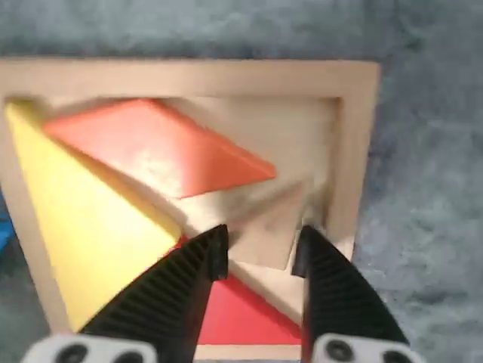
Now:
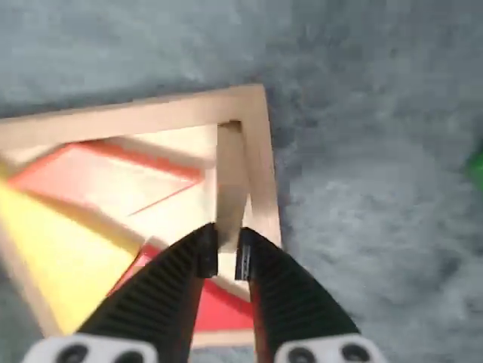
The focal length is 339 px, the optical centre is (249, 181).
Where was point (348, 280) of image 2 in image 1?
[443, 252]
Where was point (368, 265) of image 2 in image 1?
[469, 231]
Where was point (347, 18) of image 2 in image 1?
out of view
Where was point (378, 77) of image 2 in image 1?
out of view
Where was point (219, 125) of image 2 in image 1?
moved
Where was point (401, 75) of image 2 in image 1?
out of view
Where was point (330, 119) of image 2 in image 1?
[438, 38]
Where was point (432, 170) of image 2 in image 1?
out of view
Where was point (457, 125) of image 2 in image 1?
out of view
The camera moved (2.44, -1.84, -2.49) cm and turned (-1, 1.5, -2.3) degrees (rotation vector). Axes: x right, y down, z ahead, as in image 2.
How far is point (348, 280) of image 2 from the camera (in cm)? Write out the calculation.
In image 1: (443, 252)
Lens distortion: small
Without the rotation = (443, 252) rotated by (1, -1.5, 2.3) degrees = (428, 252)
Parallax in x = 428 - 348 = 80 px
Pixels from centre = 428 - 249 = 179 px
Depth = (focal length · move right - pixels from centre · move ahead) / parallax = (339 · 2.44 - 179 · (-2.49)) / 80 = (827.16 - (-445.71)) / 80 = 1272.87 / 80 = 15.9 cm
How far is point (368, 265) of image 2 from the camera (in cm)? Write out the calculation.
In image 1: (469, 231)
Lens distortion: small
Without the rotation = (469, 231) rotated by (1, -1.5, 2.3) degrees = (454, 233)
Parallax in x = 454 - 368 = 86 px
Pixels from centre = 454 - 249 = 205 px
Depth = (focal length · move right - pixels from centre · move ahead) / parallax = (339 · 2.44 - 205 · (-2.49)) / 86 = (827.16 - (-510.45)) / 86 = 1337.61 / 86 = 15.6 cm
